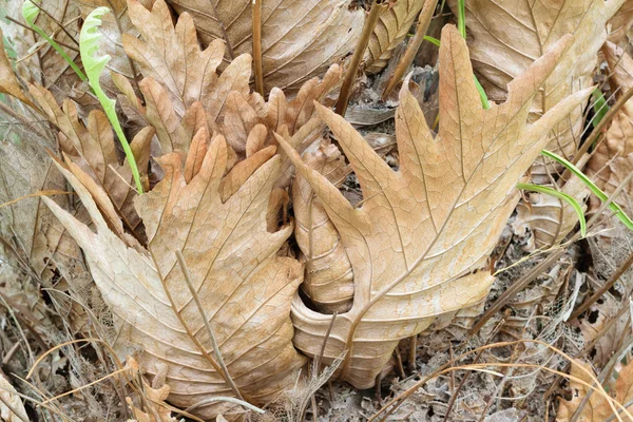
[request] How big is the thin green shoot at (94, 78) along its longest side? Report lengths in millimetres.
[reply] Around 124 mm, longest side.
[request] Give me the direct distance from the decaying leaf fragment at (423, 212) to the twig at (207, 326). Report lengths in millimetres.
[reply] About 181 mm apart.
[request] Estimate the actual length of the decaying leaf fragment at (423, 212). Report lengths in millimetres.
[reply] close to 296 mm
[request] Ignore everything else; how wide is the twig at (207, 326)? Report lengths in millimetres.
[reply] Best guess: 4 mm.
[request] Can you estimate how wide the decaying leaf fragment at (423, 212) actually is? Report lengths in millimetres.
[reply] Maybe 175 mm.
[request] Measure longest side of the twig at (207, 326). Report lengths in millimetres.
[reply] 127 mm.
[request] The thin green shoot at (94, 78) — depth? Report lengths in millimetres.
[reply] Close to 592 mm.
